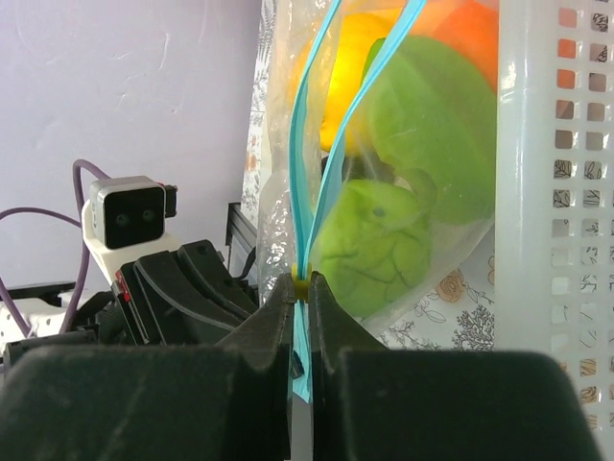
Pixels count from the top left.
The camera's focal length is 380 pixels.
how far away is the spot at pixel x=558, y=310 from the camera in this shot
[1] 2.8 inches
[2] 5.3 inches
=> [2]
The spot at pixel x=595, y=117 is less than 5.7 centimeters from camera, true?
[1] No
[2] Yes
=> [1]
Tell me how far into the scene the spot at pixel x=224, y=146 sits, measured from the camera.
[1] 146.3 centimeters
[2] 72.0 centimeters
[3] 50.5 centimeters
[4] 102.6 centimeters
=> [2]
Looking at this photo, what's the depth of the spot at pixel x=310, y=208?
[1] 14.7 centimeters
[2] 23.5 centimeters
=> [1]
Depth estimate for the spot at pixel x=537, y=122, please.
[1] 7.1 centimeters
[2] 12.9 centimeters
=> [2]
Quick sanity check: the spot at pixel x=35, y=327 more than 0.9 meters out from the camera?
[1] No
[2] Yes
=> [1]
